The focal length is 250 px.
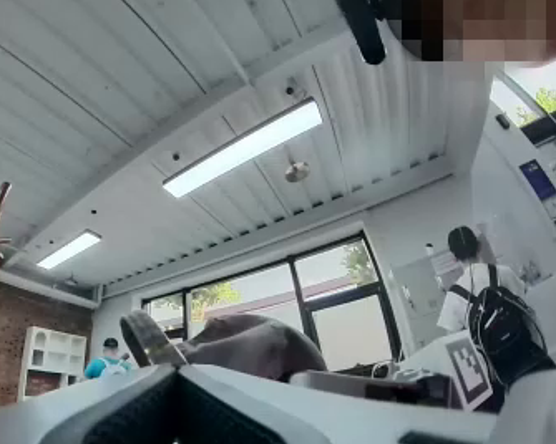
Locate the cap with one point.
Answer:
[253, 343]

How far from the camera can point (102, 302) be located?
3.286m

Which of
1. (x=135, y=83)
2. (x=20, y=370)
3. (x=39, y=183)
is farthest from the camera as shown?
(x=20, y=370)

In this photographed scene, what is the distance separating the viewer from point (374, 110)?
2.106 meters

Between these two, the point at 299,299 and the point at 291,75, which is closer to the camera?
the point at 291,75

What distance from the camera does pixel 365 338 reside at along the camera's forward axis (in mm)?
2734

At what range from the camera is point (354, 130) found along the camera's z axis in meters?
2.237

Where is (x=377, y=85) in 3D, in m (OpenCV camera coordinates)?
(0.808, -1.024, 1.918)

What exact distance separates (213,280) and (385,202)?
7.791 ft

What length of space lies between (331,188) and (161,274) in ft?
8.146

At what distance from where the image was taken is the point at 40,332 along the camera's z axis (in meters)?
2.183

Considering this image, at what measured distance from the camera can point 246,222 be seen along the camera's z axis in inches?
116.61

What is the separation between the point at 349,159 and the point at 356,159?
0.076 m

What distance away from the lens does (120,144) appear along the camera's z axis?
162.1 cm

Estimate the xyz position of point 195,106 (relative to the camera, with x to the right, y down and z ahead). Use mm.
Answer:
(-501, -783, 1549)

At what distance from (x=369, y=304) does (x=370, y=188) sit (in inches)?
50.08

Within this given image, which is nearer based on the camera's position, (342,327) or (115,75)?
(115,75)

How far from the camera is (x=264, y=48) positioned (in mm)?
1458
